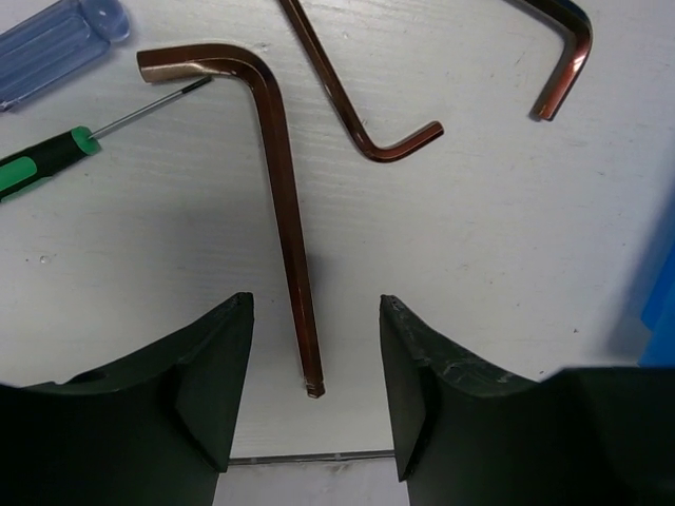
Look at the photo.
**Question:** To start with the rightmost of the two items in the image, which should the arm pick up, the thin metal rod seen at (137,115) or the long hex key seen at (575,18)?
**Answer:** The long hex key.

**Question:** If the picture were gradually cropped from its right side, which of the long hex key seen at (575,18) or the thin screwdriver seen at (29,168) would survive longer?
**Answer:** The thin screwdriver.

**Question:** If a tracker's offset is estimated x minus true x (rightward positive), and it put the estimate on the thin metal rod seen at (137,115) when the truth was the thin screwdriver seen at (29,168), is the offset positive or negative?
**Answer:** Positive.

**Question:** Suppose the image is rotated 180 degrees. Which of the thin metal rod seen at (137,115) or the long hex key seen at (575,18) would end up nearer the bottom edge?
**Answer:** The long hex key.

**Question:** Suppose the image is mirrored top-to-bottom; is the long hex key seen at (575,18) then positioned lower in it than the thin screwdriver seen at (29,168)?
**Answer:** Yes.

